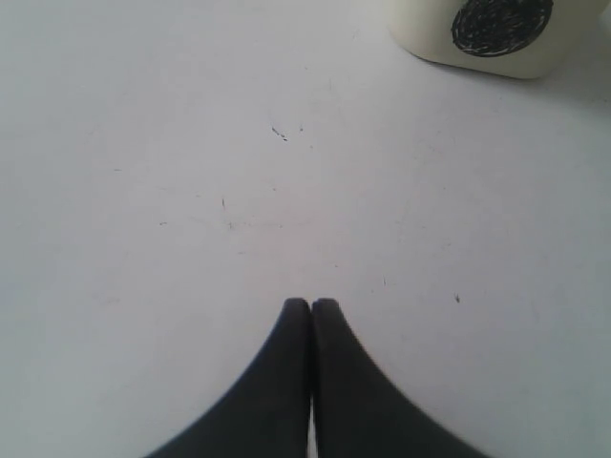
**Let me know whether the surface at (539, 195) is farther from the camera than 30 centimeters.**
yes

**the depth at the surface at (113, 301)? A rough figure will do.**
~23 centimeters

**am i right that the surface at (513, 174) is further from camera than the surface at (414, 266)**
yes

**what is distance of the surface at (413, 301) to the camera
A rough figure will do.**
~27 centimeters

